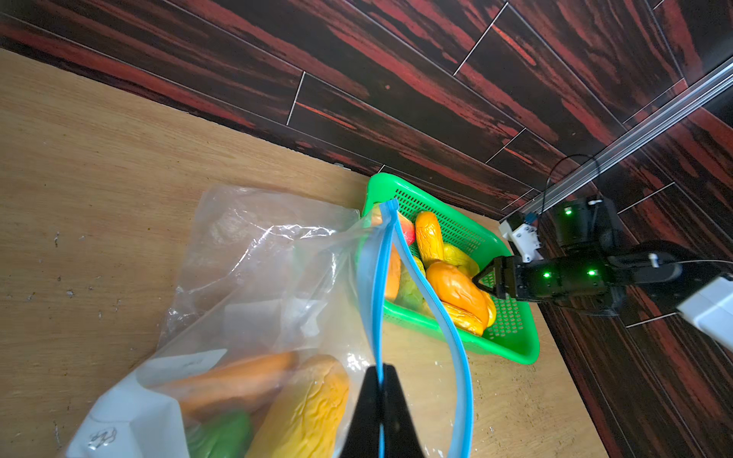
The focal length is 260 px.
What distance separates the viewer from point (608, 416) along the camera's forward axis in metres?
0.58

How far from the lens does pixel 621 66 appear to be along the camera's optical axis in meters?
0.48

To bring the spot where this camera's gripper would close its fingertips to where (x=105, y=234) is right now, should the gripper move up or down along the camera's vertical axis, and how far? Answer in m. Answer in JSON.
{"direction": "up", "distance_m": 0.048}

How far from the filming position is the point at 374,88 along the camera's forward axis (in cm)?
44.6

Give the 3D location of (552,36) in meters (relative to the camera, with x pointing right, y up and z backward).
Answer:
(0.288, 0.300, -0.419)

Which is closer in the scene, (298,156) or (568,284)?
(568,284)

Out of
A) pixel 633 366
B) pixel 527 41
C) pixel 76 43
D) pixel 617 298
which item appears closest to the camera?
pixel 617 298

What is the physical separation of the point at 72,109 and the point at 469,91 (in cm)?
60.2

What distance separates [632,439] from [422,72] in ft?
2.71

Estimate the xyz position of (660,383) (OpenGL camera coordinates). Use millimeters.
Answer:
(587, -292, -526)

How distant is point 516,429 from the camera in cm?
45.9

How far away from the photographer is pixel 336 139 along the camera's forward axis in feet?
1.71

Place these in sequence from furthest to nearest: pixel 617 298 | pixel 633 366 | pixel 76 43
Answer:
pixel 633 366 → pixel 76 43 → pixel 617 298

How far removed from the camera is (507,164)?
0.66 metres

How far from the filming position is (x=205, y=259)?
333 millimetres

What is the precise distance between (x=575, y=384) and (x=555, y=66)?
688mm

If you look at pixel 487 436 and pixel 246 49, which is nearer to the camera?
pixel 246 49

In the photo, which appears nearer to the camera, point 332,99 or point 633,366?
point 332,99

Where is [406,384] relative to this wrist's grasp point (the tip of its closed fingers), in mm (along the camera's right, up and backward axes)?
(47, -167, -297)

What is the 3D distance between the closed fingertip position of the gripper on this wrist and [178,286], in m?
0.31

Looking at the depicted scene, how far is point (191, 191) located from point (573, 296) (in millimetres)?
546

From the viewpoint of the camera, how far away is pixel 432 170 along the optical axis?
2.080 ft

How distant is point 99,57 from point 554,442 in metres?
0.95

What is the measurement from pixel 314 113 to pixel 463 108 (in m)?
0.29

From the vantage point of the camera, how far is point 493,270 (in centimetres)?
42.2

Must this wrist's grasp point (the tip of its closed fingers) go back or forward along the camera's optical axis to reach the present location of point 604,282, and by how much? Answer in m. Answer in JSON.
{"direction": "forward", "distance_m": 0.209}

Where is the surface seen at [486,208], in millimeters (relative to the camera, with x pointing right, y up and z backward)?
(348, 70, -804)
